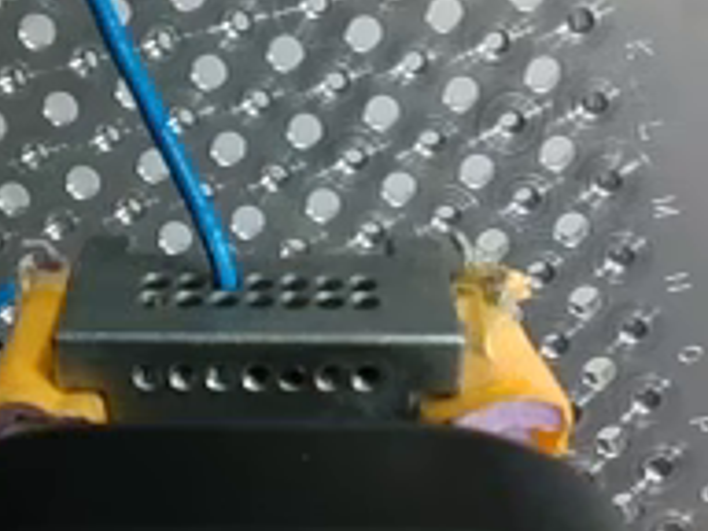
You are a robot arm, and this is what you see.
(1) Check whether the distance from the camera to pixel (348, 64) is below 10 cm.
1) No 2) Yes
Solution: 1) No
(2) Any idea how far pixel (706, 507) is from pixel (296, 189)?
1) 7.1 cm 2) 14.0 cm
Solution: 2) 14.0 cm
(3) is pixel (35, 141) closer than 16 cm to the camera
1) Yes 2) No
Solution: 2) No
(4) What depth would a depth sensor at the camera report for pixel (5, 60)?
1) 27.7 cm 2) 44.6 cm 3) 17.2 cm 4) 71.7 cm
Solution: 1) 27.7 cm
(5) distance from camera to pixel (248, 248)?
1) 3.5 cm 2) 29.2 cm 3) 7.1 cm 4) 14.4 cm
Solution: 2) 29.2 cm
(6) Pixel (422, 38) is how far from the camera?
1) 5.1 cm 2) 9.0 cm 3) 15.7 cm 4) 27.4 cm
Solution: 4) 27.4 cm
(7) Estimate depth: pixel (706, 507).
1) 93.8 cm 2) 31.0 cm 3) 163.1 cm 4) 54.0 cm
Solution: 2) 31.0 cm
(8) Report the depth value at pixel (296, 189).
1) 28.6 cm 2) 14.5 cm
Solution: 1) 28.6 cm
